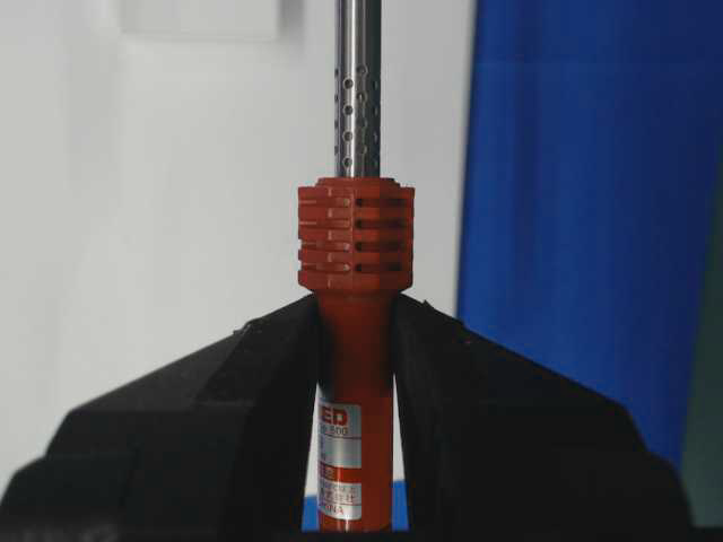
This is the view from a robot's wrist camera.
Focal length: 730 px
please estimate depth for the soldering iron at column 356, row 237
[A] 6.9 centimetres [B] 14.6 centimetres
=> [B]
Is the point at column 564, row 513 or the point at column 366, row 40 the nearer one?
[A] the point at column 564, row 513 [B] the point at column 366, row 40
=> [A]
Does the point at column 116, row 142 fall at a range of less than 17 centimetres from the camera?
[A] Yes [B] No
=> [B]
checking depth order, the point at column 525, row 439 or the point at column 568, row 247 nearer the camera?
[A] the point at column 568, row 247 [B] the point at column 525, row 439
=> [B]
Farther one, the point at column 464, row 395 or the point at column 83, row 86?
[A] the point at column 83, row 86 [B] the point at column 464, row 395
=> [A]
